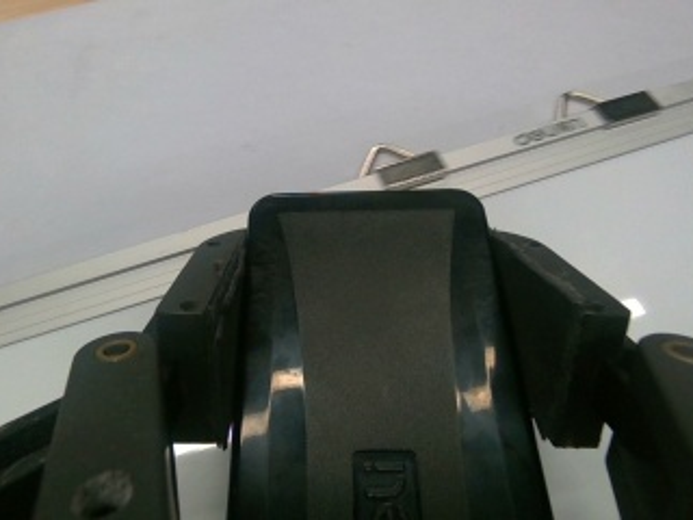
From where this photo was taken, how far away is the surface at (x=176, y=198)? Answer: 14.8 centimeters
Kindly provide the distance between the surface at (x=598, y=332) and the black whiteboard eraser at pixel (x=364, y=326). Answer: 3.4 centimeters
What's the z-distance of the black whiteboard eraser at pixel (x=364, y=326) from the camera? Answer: 7.7 centimeters
